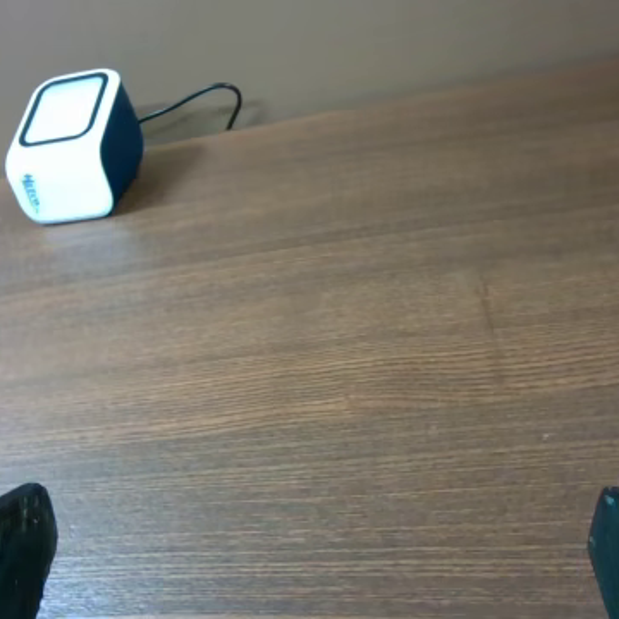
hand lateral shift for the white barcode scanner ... left: 201 millimetres
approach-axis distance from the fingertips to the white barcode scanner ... 389 millimetres
